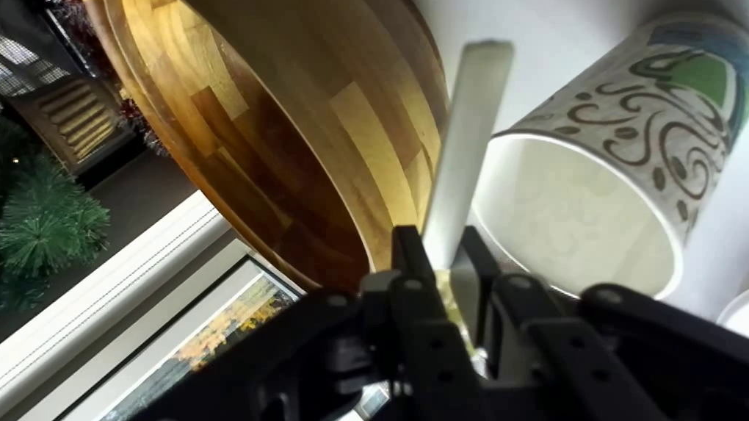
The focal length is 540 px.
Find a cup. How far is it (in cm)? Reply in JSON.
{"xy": [600, 197], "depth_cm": 24.7}
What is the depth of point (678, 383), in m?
0.106
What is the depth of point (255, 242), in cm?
50.1
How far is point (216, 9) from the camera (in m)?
0.249
